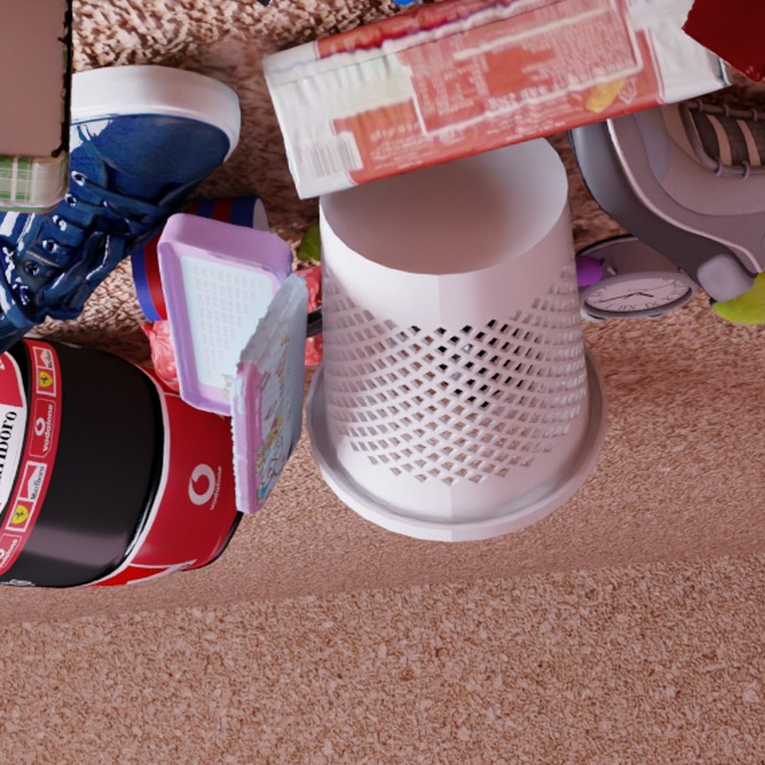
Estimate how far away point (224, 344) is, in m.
0.682
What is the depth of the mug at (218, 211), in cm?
80.0
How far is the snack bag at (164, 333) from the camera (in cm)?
91.5
